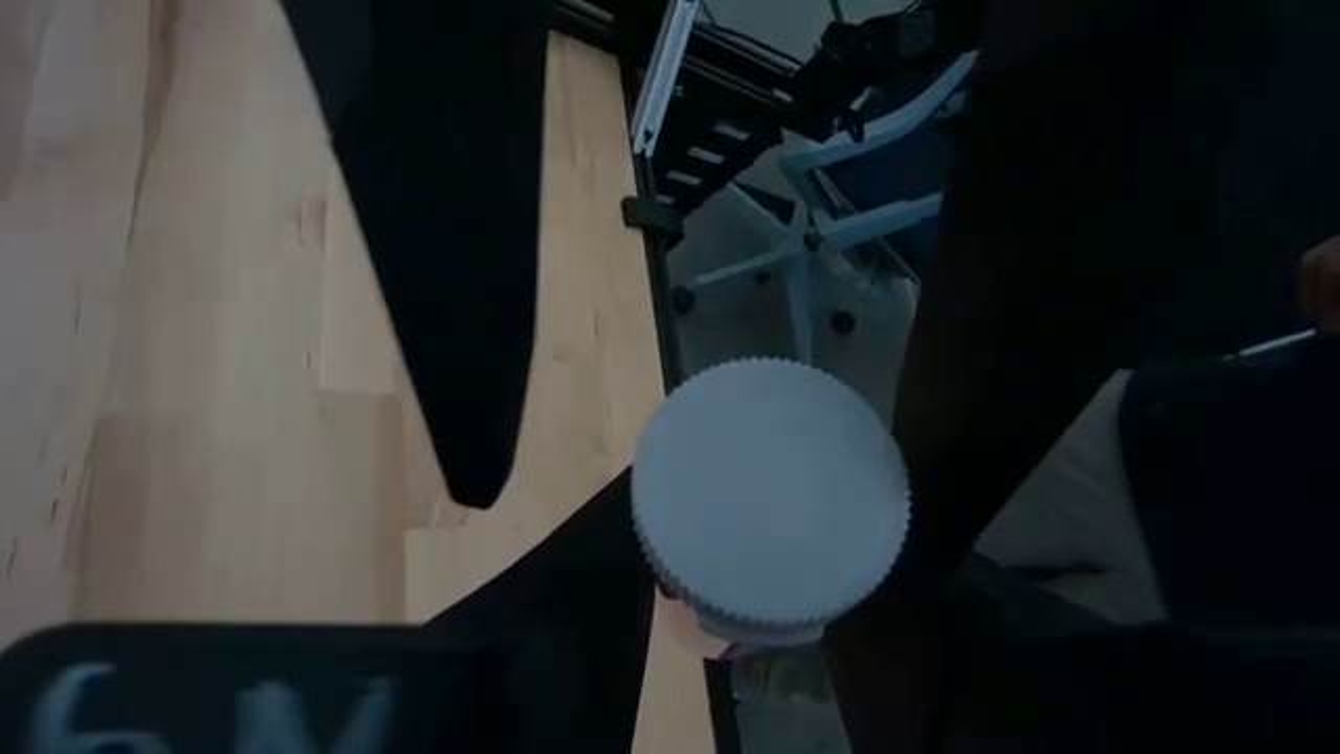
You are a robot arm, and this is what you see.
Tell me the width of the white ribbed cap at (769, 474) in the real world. 28 mm.
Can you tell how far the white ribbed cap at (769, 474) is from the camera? 70 mm.
